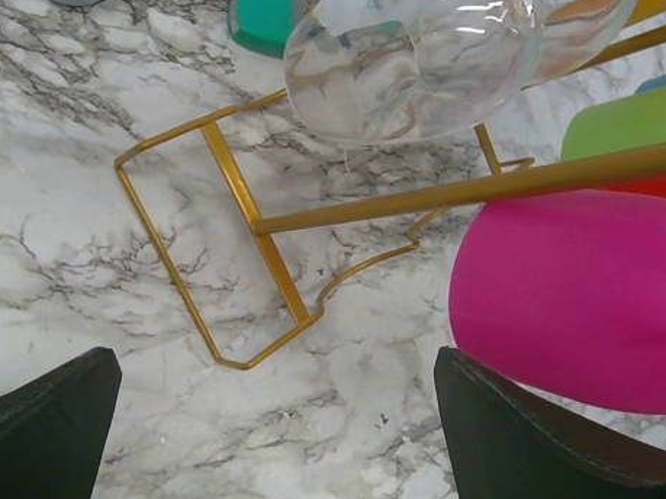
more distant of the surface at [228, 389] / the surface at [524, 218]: The surface at [228, 389]
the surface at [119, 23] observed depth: 14.8 inches
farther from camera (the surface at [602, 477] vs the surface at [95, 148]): The surface at [95, 148]
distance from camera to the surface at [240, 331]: 16.0 inches
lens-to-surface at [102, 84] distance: 14.4 inches
